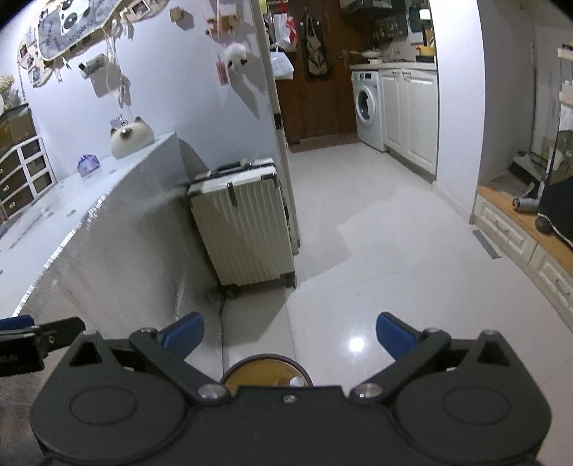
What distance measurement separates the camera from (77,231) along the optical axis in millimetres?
332

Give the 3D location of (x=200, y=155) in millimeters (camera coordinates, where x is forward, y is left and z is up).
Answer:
(1029, 390, 396)

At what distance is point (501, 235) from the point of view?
110.3 cm

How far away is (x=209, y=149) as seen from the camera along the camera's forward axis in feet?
3.356

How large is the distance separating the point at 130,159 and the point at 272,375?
774 mm

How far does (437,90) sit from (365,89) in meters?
1.117

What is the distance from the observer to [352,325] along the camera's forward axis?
0.995m

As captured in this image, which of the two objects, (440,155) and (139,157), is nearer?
(139,157)

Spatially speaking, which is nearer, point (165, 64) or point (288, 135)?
point (165, 64)

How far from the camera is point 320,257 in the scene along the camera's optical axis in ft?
4.428

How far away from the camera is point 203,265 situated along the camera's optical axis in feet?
3.371

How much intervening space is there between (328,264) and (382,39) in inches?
108.77

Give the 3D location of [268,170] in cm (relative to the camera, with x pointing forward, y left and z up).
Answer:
(94.1, 8.9, 28.7)

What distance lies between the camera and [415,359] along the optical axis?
7.0cm

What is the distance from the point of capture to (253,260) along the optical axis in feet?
3.643

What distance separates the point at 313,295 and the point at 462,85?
4.570 ft

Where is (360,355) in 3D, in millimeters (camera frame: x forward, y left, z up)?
(888, -246, -382)

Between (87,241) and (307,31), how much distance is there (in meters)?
3.118

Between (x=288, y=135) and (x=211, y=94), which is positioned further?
(x=288, y=135)

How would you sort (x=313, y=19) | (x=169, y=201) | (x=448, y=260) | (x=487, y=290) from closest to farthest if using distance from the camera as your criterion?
(x=169, y=201), (x=487, y=290), (x=448, y=260), (x=313, y=19)

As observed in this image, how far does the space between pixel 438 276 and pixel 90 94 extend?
5.838ft

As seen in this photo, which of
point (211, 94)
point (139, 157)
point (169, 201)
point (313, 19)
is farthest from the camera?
point (313, 19)

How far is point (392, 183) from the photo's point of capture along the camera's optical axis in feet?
6.223
